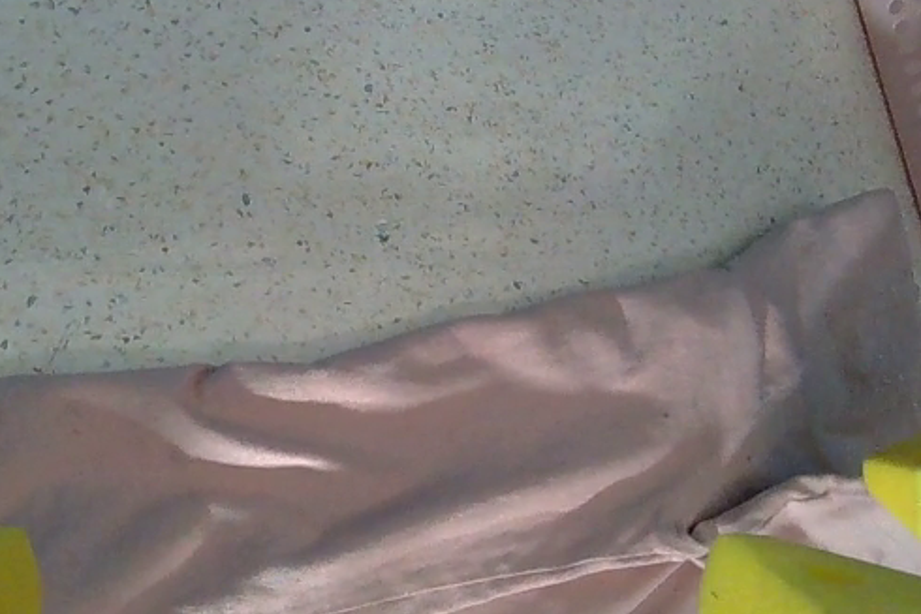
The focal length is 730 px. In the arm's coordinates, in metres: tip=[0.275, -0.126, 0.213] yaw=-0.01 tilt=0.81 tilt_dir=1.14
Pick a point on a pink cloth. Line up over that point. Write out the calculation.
Pink cloth: pixel (414, 472)
Going straight down, the gripper lands at: (159, 515)
Gap right in the image ≈ 0.105 m
Gap up in the image ≈ 0.017 m
Image right, in the arm's axes = (cos(yaw), sin(yaw)) = (cos(-0.01), sin(-0.01)) = (1.000, -0.010)
Image up, in the arm's axes = (-sin(yaw), cos(yaw)) = (0.010, 1.000)
Move = gap right × image right + gap up × image up = 0.105 × (1.000, -0.010) + 0.017 × (0.010, 1.000) = (0.105, 0.016) m
New position = tip + move = (0.275, -0.126) + (0.105, 0.016) = (0.380, -0.110) m
Length of the move = √(0.105² + 0.016²) = 0.106 m
Lined up before the move (within 0.02 m)? 0.106 ≥ 0.02, so no
